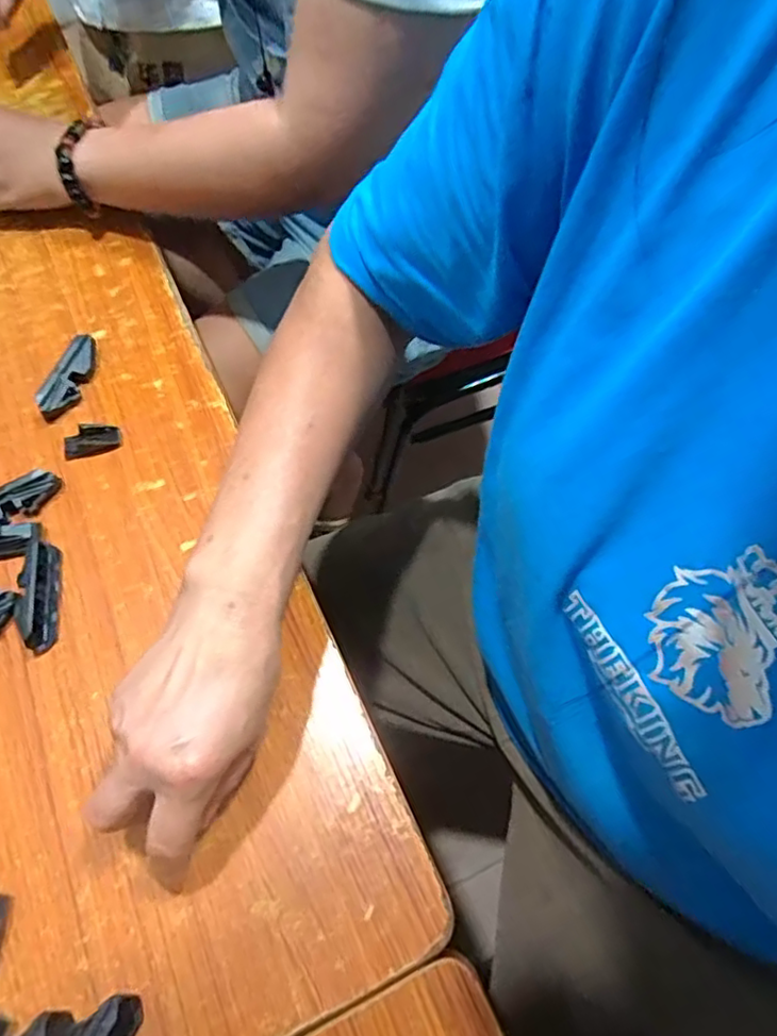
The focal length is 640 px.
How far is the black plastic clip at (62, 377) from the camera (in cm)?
48.3
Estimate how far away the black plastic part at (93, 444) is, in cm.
46.1
